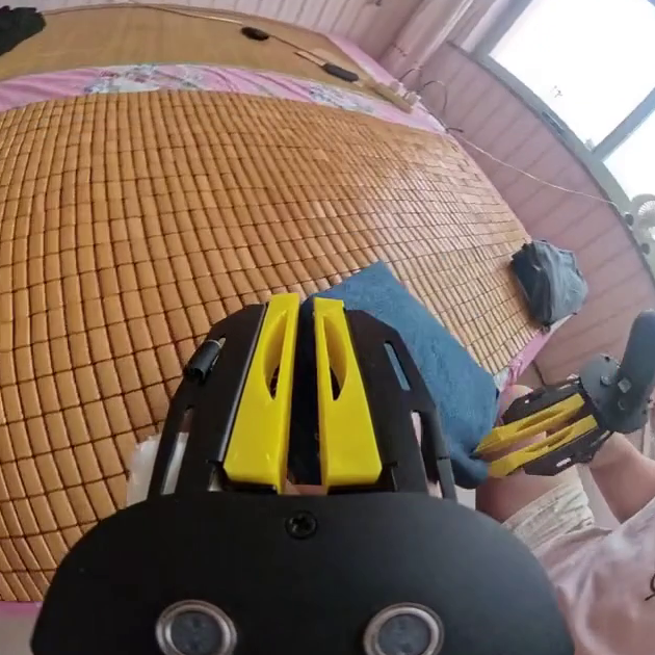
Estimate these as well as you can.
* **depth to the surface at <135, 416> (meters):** 0.27
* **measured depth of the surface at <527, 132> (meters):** 1.27
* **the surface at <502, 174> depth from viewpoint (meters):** 1.48
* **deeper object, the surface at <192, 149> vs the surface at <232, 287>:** surface at <192, 149>
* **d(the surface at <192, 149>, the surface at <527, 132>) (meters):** 1.87
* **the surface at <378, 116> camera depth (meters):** 0.89
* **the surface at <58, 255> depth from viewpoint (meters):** 0.28
